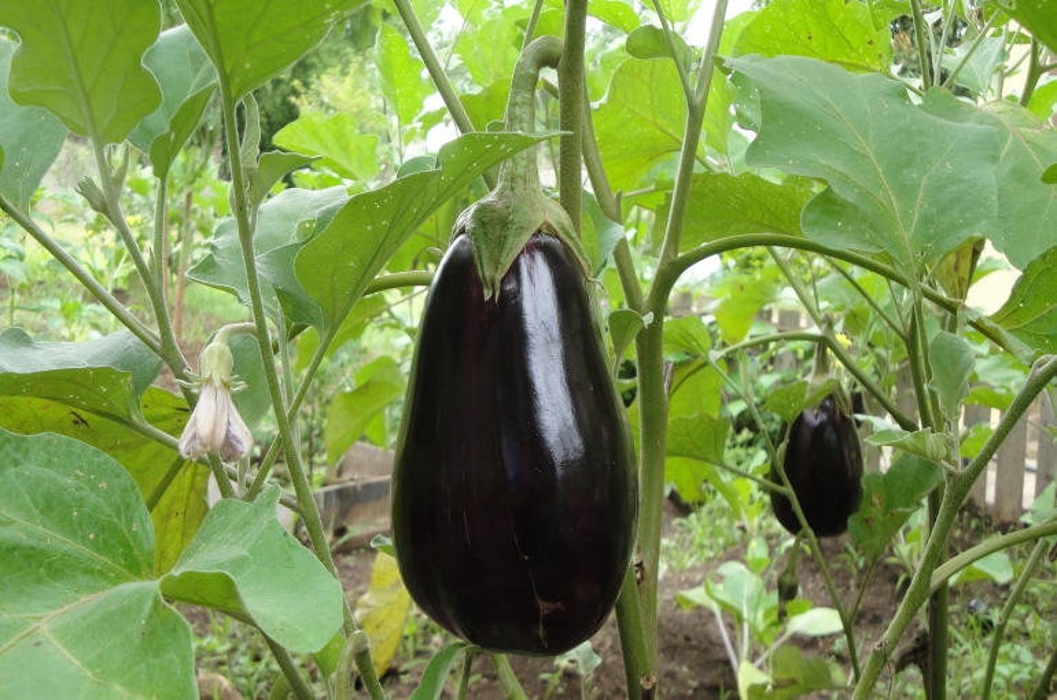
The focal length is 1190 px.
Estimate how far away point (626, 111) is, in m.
0.78
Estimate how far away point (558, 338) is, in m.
0.46
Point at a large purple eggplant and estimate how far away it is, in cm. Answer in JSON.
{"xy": [512, 427], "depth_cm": 45.1}
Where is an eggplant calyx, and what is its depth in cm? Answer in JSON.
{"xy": [518, 187], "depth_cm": 49.2}
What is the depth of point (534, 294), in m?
0.47
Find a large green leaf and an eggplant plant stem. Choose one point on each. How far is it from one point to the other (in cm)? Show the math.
Large green leaf: pixel (872, 161), depth ≈ 52.4 cm
Eggplant plant stem: pixel (271, 365), depth ≈ 47.6 cm
Gap across the image ≈ 27.1 cm
Depth gap = 52.4 − 47.6 = 4.8 cm
Distance = √(gap across the image² + depth gap²) = √(27.1² + 4.8²) = 27.5 cm
